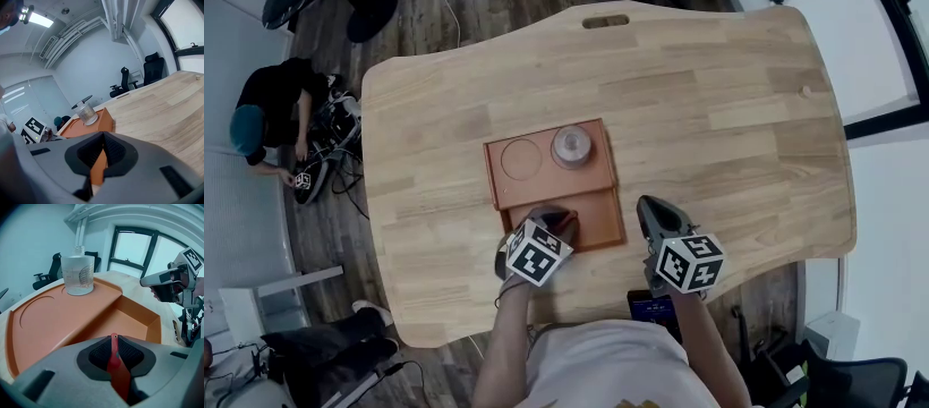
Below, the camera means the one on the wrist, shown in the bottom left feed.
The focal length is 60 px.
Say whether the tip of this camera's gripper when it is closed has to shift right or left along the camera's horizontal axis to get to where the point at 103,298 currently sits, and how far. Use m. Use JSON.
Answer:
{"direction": "left", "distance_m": 0.024}

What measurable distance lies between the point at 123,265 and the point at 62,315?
1.611 m

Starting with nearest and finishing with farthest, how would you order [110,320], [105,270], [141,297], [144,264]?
[110,320], [141,297], [144,264], [105,270]

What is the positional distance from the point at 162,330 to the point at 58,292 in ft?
1.071

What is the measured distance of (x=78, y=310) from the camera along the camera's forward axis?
3.73 inches

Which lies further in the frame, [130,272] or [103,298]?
[130,272]

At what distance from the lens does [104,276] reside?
495 millimetres

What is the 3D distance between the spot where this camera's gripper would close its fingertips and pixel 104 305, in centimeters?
5.9

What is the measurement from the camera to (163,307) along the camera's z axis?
0.785 feet

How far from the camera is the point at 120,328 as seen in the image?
0.476 feet

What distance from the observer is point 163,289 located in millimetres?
106

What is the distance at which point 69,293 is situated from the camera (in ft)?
0.405

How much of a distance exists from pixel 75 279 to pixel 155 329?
199 millimetres

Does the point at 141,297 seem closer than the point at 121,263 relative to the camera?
Yes

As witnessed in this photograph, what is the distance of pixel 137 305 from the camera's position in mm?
136

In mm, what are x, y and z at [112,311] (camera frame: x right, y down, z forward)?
(32, 17, 182)

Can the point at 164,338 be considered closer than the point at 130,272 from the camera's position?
Yes

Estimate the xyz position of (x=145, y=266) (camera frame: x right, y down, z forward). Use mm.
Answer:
(839, -809, 890)

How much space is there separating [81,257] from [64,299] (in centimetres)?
8.0

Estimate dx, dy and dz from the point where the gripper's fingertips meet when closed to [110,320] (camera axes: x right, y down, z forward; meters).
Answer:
(-0.005, -0.013, 0.052)

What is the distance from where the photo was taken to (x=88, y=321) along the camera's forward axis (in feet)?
0.273

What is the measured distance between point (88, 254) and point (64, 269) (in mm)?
1554

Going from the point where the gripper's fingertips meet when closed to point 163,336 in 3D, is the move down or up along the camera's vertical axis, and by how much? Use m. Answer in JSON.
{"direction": "down", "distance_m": 0.047}

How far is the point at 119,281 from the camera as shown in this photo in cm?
43.5

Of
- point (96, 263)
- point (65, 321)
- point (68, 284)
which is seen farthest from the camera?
point (96, 263)

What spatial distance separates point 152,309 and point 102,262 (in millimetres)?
1463

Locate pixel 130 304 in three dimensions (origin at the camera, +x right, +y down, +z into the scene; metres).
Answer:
(0.074, -0.005, 0.148)
